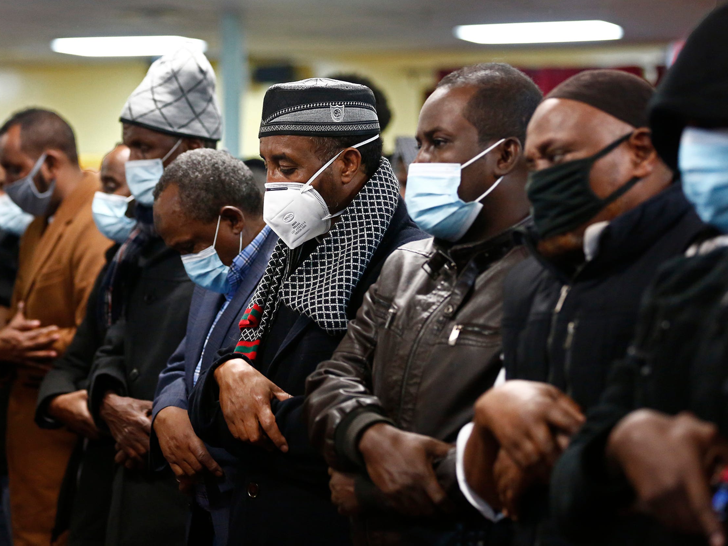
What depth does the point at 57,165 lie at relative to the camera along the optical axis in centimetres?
466

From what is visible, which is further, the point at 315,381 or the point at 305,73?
the point at 305,73

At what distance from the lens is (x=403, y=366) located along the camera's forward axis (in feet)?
7.02

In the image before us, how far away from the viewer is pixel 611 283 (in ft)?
5.51

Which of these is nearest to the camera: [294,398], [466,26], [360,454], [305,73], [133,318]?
[360,454]

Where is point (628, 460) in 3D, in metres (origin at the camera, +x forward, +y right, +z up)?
(1.35, 0.40, -0.29)

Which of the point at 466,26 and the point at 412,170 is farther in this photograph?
the point at 466,26

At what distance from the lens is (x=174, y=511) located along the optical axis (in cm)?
325

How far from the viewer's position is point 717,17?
1494 mm

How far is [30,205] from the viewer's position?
4606mm

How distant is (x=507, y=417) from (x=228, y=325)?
155 centimetres

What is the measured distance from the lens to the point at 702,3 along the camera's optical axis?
832 centimetres

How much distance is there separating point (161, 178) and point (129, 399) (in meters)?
0.84

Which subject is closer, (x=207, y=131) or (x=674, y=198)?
(x=674, y=198)

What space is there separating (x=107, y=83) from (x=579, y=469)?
11.7 meters

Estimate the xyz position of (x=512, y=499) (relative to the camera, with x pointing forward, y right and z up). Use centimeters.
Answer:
(170, 29, -44)

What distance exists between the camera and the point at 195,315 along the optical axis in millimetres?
3234

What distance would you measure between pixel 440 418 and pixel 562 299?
47 cm

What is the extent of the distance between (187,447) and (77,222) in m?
1.86

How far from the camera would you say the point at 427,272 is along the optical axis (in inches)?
89.6

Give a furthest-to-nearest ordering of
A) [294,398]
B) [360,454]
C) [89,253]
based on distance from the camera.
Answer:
1. [89,253]
2. [294,398]
3. [360,454]

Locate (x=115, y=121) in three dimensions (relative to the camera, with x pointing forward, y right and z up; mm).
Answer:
(12125, -3391, 2067)

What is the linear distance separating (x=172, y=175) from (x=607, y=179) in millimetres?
1821
